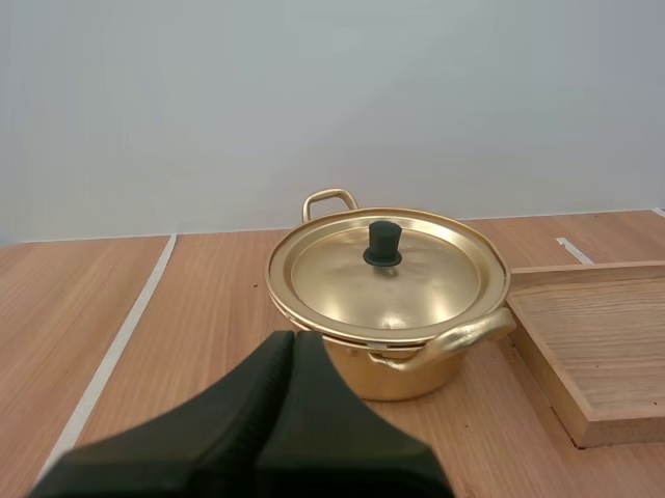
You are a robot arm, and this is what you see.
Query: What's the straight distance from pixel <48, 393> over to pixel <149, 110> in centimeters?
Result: About 27.7 centimetres.
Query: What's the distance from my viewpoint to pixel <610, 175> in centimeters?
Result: About 49.4 centimetres.
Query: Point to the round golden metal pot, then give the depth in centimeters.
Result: <400, 380>, 25.1 centimetres
